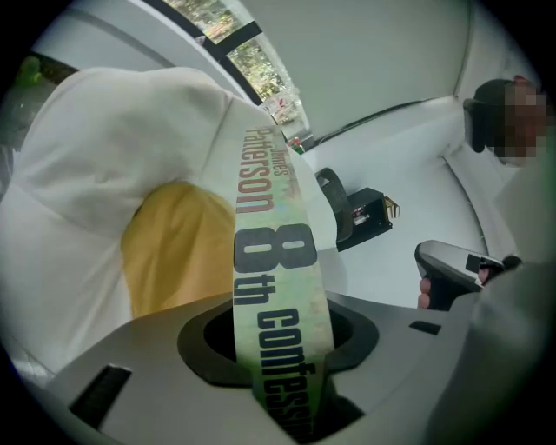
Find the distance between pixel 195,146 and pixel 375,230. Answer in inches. ~64.2 in
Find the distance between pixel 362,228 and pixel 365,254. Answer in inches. ~19.6 in
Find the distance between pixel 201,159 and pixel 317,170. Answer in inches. ~37.6 in
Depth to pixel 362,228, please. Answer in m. ~1.316 m
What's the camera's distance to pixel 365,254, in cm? ~156.1 cm
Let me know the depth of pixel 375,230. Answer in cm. ~124.9 cm
